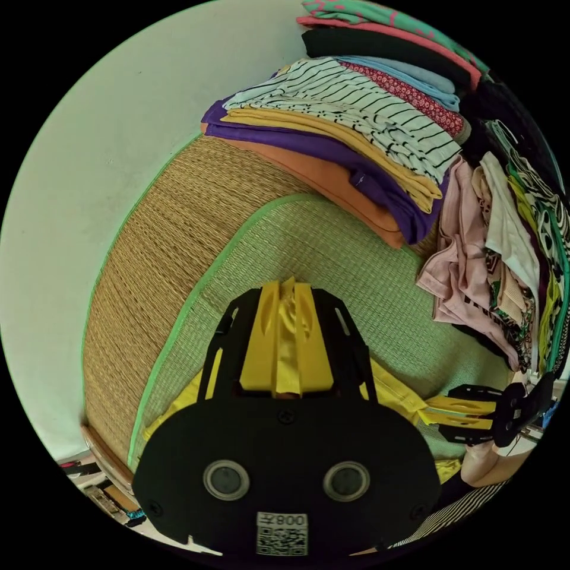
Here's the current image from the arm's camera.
What's the range from the camera to the surface at (393, 403) (cm)?
=> 15.4 cm
